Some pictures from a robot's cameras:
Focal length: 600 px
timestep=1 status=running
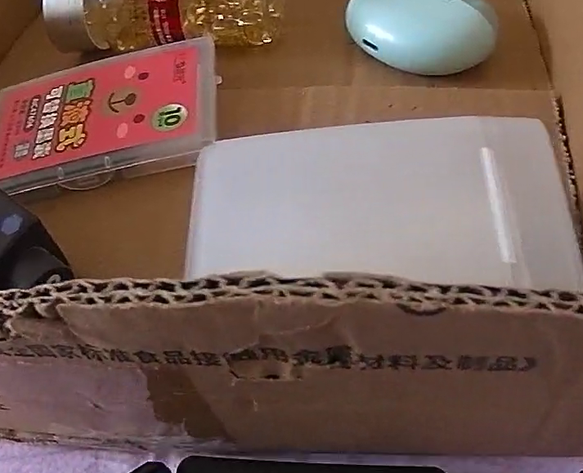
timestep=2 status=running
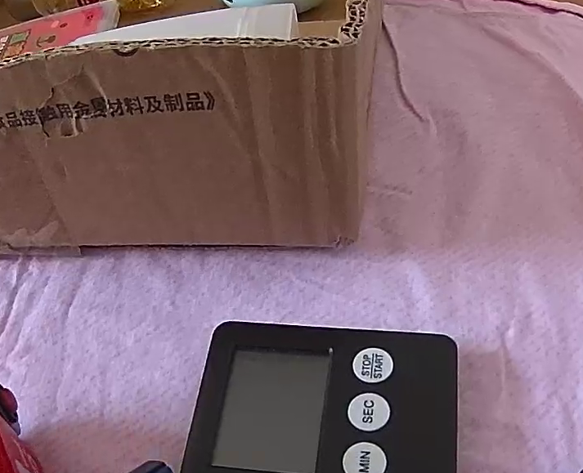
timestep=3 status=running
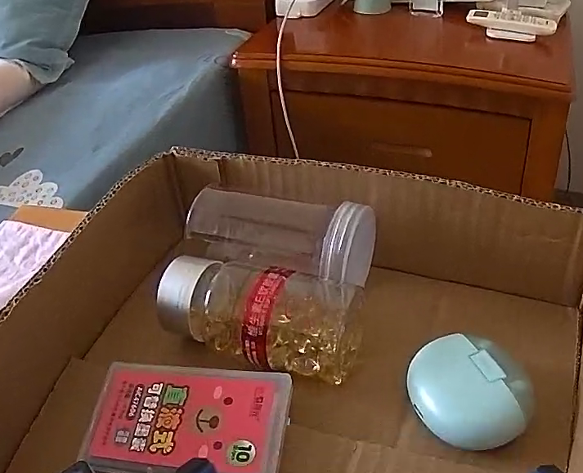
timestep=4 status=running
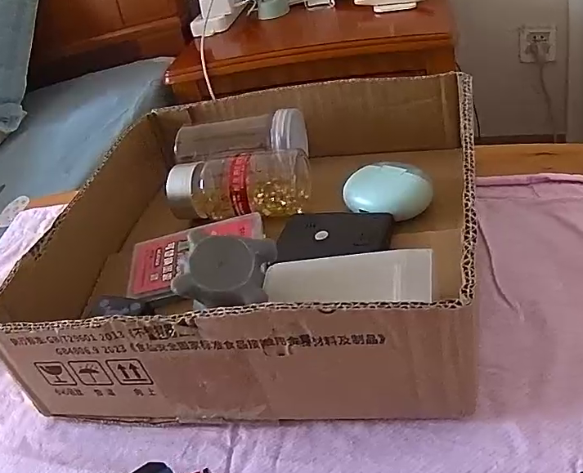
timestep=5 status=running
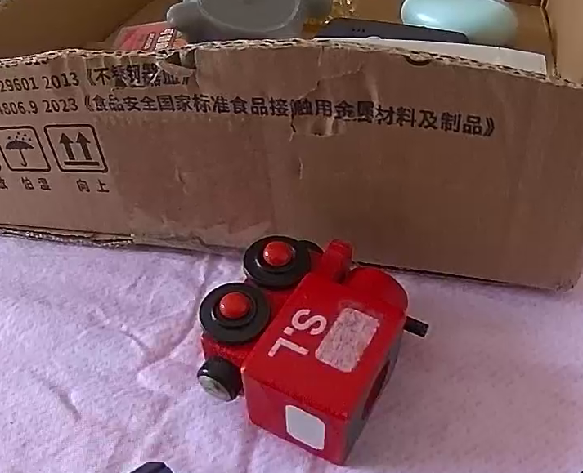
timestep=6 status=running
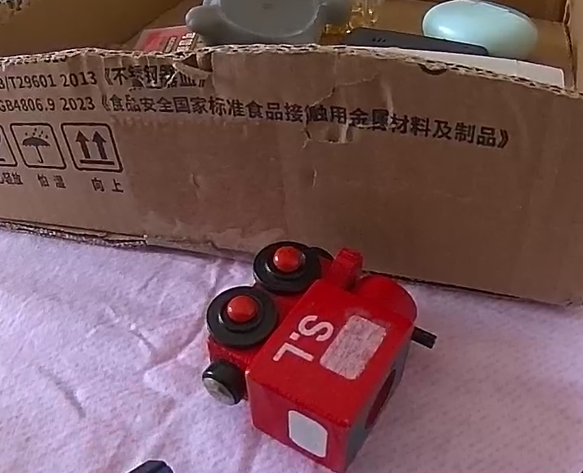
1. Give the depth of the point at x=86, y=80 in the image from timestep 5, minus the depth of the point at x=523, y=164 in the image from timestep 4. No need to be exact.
-0.27m
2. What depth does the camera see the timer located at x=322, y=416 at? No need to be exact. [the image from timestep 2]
~0.15m
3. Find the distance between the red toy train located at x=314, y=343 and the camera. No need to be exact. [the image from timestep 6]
~0.15m
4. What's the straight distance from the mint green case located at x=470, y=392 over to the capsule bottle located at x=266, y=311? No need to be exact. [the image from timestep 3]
~0.09m
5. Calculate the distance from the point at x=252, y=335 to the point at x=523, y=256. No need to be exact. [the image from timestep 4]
~0.19m
